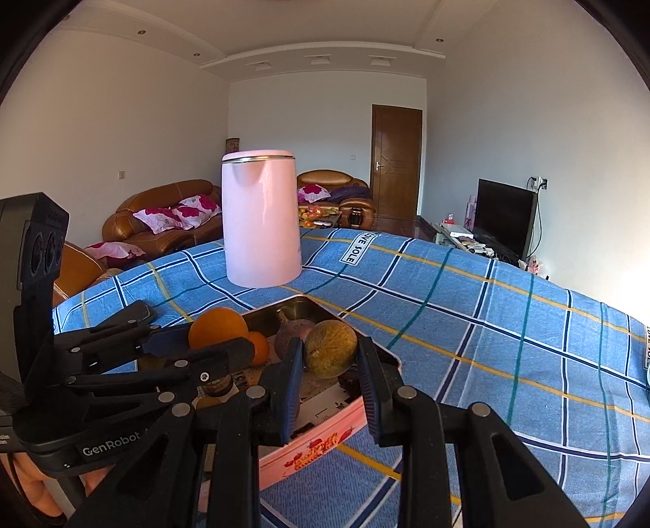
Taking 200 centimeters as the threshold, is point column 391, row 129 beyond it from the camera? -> yes
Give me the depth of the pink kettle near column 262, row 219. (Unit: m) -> 0.358
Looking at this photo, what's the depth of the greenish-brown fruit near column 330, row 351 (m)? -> 0.109
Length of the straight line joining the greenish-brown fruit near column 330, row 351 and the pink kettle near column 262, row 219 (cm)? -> 29.4
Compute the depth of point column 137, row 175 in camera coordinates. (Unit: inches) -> 83.2
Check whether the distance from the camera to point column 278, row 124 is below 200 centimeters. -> no
